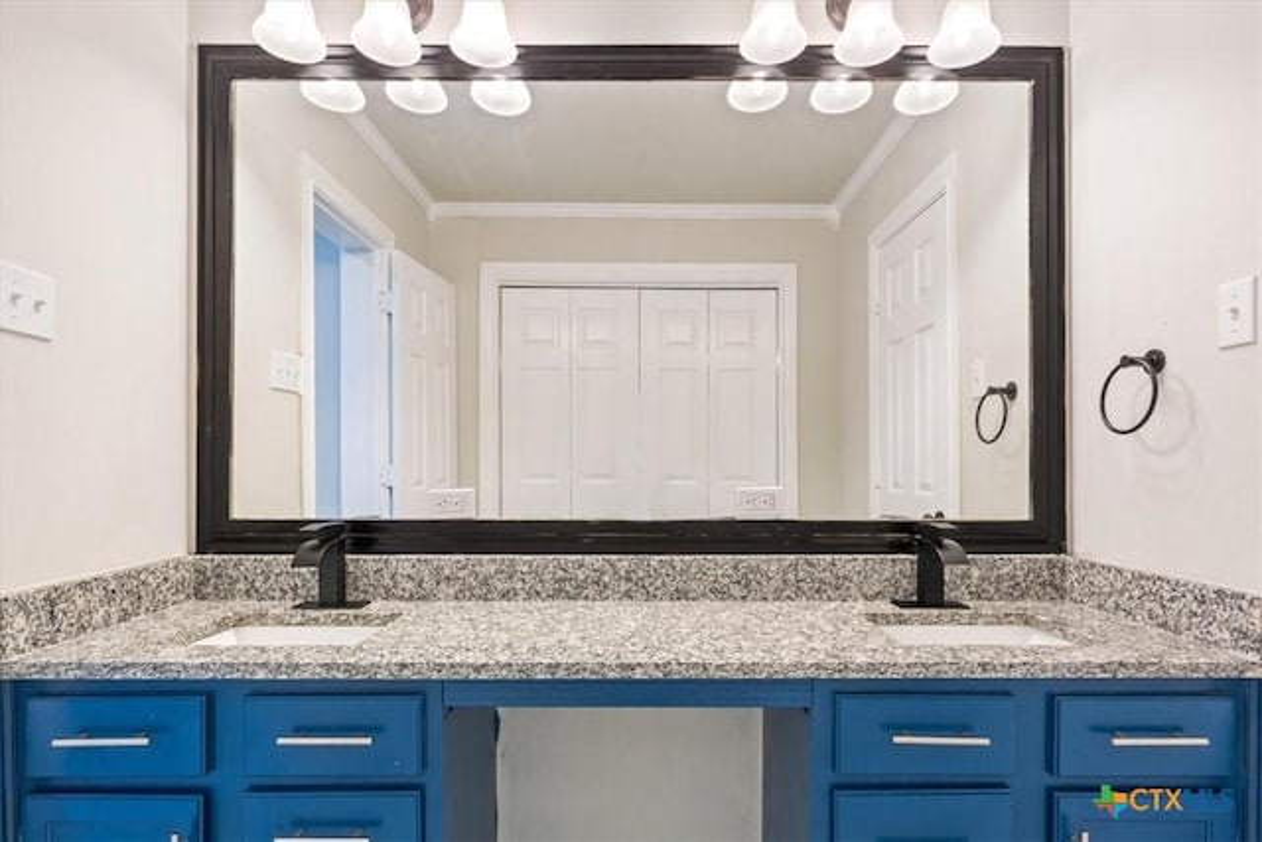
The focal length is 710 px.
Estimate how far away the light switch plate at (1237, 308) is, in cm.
122.2
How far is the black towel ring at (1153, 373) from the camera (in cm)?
141.2
